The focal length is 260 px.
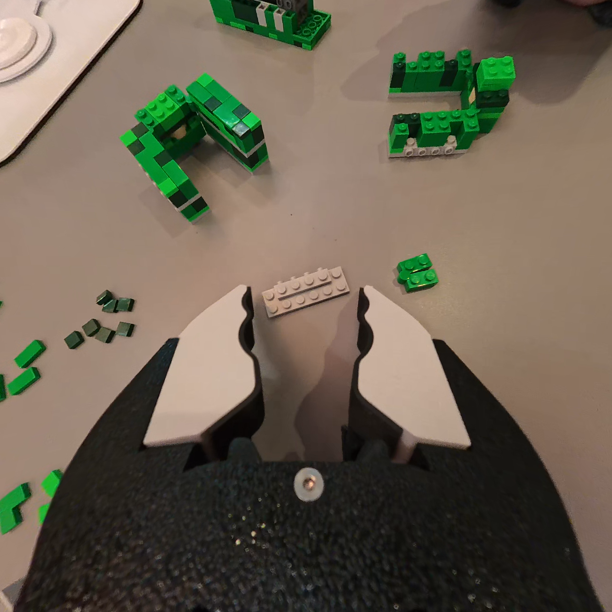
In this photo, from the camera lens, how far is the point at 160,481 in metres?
0.053

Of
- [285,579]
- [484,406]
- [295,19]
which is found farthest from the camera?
[295,19]

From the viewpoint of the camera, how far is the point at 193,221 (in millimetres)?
168

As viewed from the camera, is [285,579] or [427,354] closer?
[285,579]

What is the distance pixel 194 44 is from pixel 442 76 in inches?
8.03

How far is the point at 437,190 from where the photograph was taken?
15.9 centimetres

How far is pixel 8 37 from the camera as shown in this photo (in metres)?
0.225

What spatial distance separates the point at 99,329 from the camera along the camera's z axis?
0.502 ft

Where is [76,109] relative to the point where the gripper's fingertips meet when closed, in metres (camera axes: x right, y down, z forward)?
(-0.188, -0.152, 0.067)

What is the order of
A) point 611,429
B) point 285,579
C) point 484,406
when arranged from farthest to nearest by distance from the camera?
point 611,429, point 484,406, point 285,579

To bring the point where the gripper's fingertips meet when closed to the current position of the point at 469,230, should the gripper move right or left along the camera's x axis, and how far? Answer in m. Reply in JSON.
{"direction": "right", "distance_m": 0.095}

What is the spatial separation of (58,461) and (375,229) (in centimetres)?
21.9

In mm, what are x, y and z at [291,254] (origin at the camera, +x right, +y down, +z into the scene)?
(-9, -32, 158)

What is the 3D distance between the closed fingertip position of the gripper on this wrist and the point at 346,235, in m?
0.044

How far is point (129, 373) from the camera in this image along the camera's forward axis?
14.7 cm

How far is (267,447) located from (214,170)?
0.591ft

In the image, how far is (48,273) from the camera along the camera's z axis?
0.560 feet

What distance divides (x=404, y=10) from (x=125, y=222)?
0.887ft

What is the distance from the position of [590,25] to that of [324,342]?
0.962 ft

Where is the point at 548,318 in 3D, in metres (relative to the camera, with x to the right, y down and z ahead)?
(0.126, 0.007, 0.133)

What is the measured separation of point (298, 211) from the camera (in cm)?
16.5

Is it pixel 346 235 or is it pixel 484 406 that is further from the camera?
pixel 346 235

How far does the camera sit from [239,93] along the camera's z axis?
198mm

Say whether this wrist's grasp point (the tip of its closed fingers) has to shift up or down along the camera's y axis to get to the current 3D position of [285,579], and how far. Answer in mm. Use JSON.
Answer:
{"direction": "down", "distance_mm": 50}

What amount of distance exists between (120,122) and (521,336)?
1.017ft

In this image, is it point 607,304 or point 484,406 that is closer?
point 484,406

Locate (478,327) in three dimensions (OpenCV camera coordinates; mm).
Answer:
(91, 11, 135)
